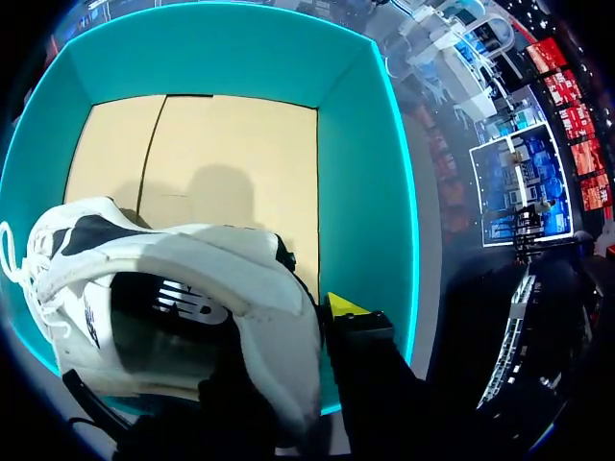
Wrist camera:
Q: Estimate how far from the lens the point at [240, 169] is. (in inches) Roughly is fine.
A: 8
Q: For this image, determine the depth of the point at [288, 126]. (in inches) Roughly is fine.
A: 9
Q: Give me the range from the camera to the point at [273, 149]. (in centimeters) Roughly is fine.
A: 23
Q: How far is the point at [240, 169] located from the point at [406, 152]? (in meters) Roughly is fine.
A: 0.17
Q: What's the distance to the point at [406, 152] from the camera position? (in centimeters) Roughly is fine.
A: 12
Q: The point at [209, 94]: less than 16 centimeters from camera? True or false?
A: false
